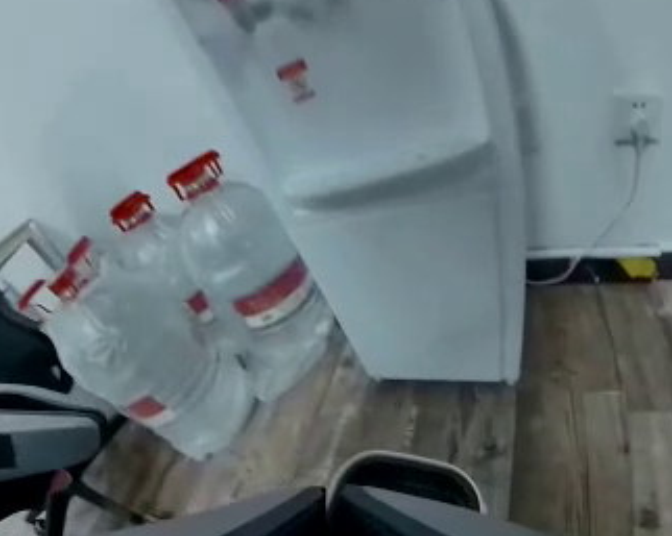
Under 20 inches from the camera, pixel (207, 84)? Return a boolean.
True

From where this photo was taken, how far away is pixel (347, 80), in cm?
31 centimeters

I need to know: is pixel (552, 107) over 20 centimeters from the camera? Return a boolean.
True

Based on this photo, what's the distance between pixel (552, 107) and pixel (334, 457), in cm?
74 centimeters

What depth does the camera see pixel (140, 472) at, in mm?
678 millimeters

